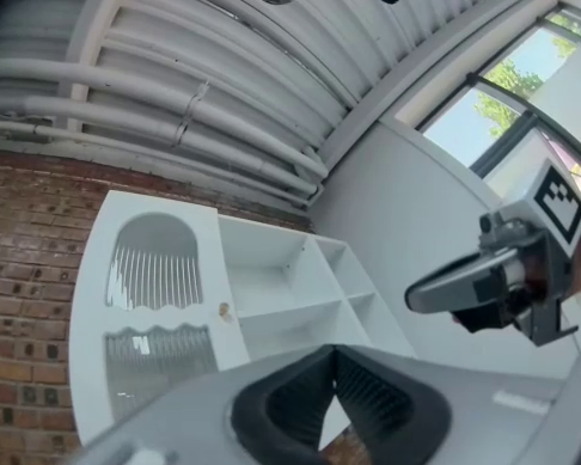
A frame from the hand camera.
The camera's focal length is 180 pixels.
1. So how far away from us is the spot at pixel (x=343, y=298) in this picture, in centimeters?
About 61.1 cm
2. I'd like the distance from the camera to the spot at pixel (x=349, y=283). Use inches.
About 35.6 in
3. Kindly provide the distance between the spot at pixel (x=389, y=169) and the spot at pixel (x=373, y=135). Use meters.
About 0.380 m
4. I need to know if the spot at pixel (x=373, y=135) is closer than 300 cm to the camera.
Yes
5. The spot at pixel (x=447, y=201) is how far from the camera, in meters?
About 0.830 m
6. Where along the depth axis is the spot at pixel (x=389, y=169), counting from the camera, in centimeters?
About 117.4 cm
